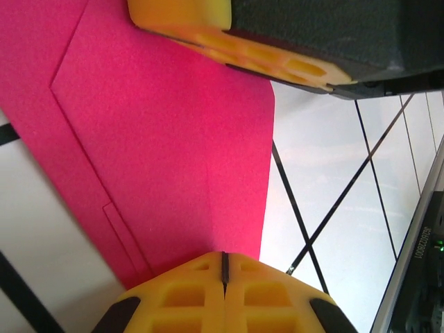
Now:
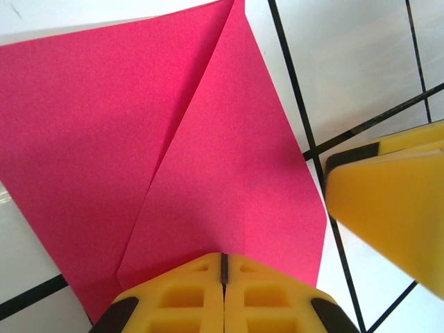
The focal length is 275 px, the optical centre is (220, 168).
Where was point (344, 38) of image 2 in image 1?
out of view
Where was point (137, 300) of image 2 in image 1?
on the gripper
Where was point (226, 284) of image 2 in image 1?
on the gripper
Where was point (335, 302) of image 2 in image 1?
on the gripper
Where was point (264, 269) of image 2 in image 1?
on the gripper
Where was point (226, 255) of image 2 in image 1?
on the gripper
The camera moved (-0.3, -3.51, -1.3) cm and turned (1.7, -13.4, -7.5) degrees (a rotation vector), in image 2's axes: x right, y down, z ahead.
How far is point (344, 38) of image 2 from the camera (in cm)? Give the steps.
In image 1: out of view, so can't triangulate
Depth ≈ 12.9 cm
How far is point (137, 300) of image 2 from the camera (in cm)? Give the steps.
In image 1: it moves with the camera, so can't triangulate
Depth ≈ 6.4 cm
